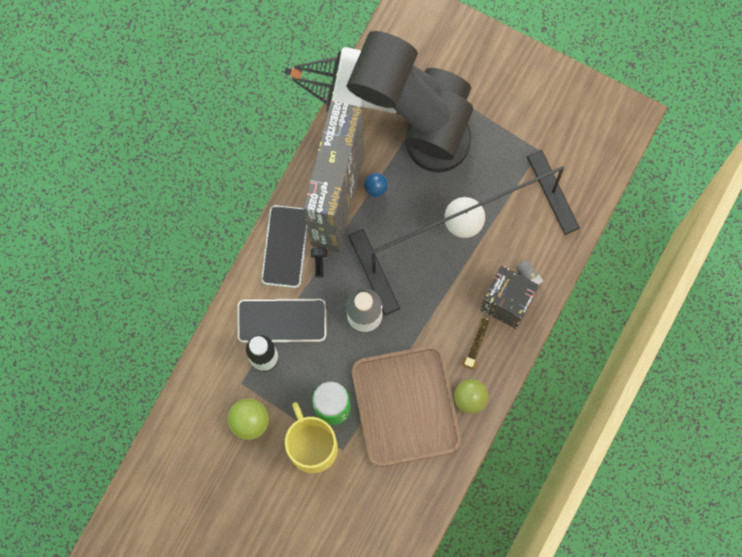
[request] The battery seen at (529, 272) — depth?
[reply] around 315 centimetres
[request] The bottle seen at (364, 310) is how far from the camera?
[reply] around 302 centimetres
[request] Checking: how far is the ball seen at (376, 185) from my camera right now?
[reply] around 317 centimetres
